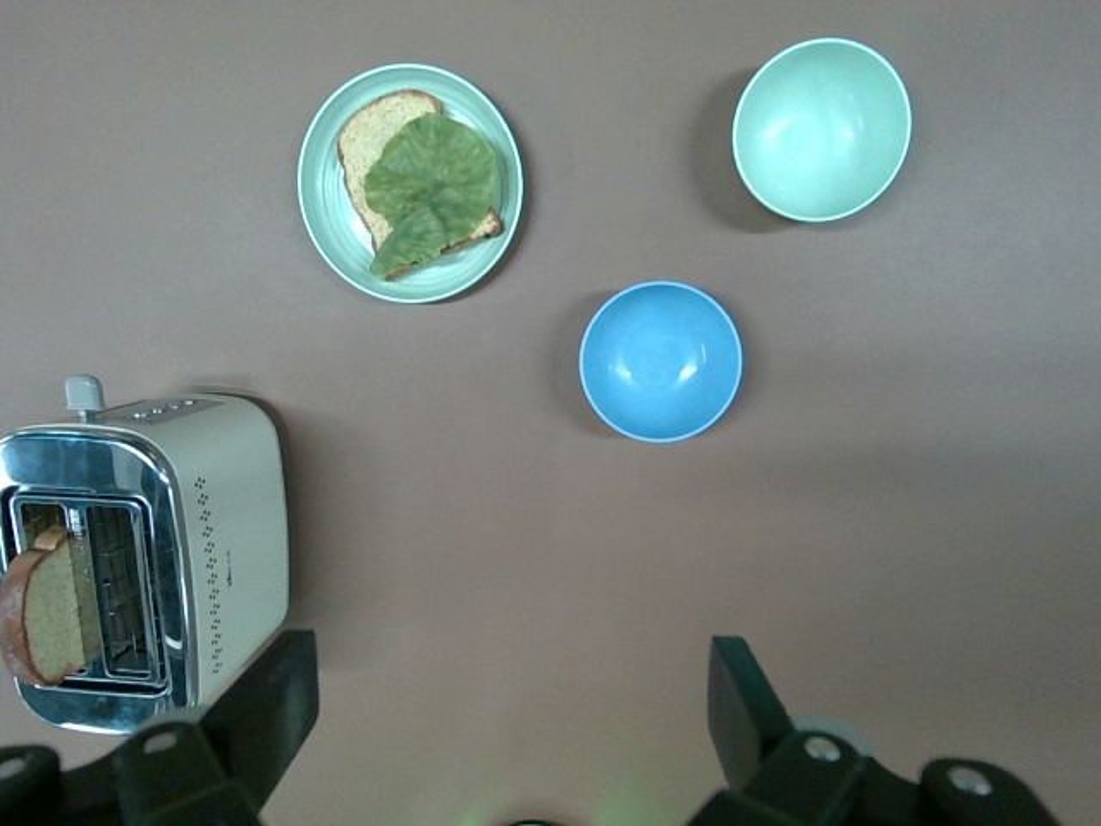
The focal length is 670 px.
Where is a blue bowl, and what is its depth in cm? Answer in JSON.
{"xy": [659, 360], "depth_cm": 60.2}
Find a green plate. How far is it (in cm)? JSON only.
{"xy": [341, 240], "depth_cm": 59.8}
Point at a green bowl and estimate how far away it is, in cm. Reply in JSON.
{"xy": [823, 112], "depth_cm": 54.8}
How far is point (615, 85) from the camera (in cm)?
56.8
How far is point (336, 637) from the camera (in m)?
0.693
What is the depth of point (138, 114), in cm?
60.3
